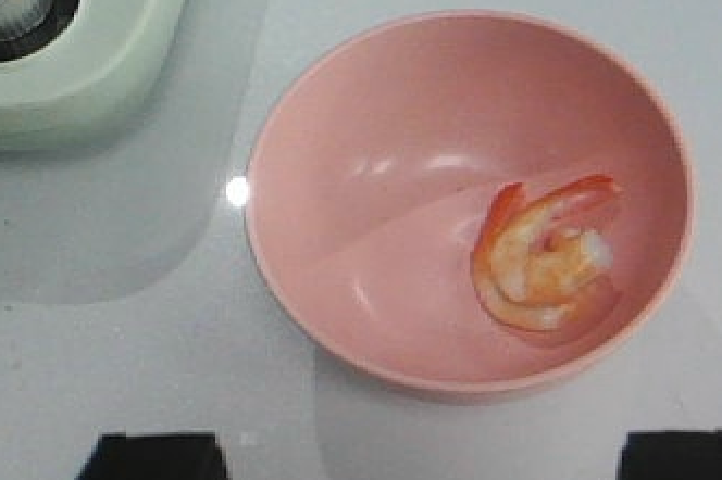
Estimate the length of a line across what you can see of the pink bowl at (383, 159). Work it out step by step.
True span ≈ 13.1 cm
Edges: (249, 203), (690, 203)
Apparent span = 690 - 249 = 441 px
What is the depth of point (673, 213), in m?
0.32
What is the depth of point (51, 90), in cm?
34.6
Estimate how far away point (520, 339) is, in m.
0.34
